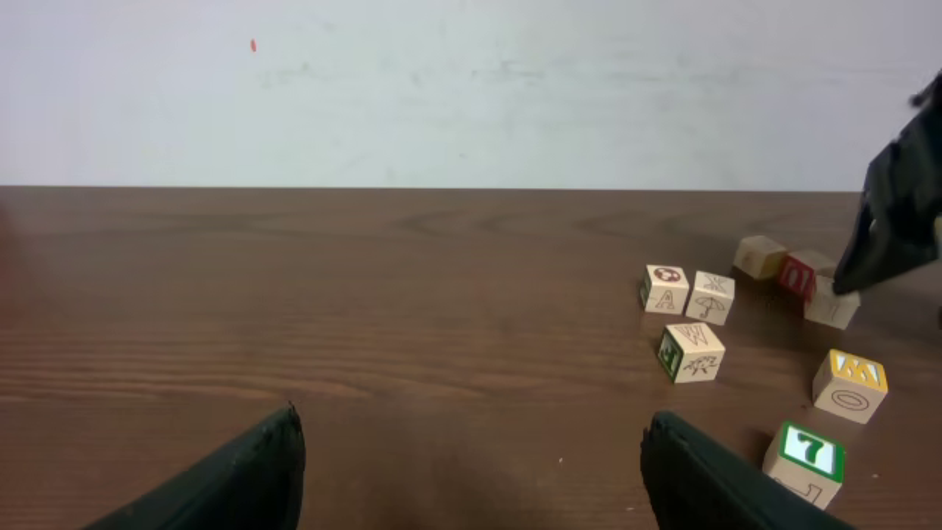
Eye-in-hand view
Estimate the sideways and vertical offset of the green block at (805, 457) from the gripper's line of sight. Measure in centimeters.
17.5 centimetres right, 12.8 centimetres down
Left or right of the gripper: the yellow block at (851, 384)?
right
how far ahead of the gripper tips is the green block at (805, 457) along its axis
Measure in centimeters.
10.9 centimetres
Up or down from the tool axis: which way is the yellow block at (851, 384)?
down
